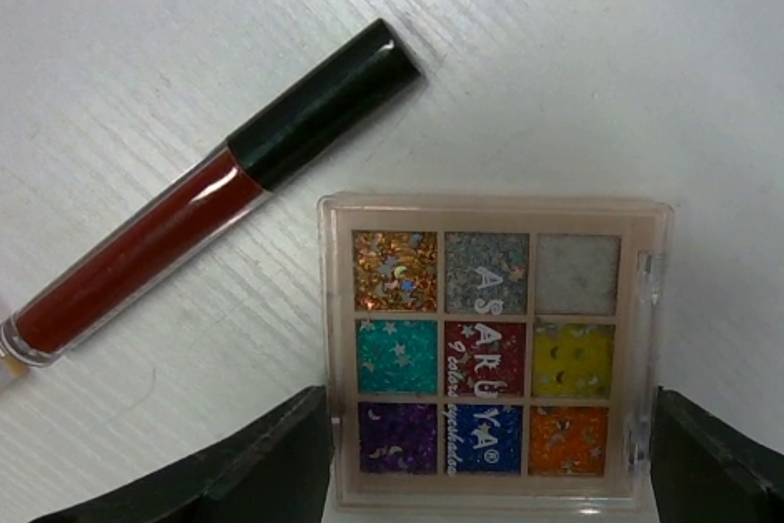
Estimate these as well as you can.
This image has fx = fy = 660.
### Does the square glitter eyeshadow palette at <491, 320> fit in 120 millimeters of space side to side? Write 1 for yes and 0 for no.
1

### What's the distance from my viewpoint to the square glitter eyeshadow palette at <491, 320>? Reply in plain English.
Maybe 144 millimeters.

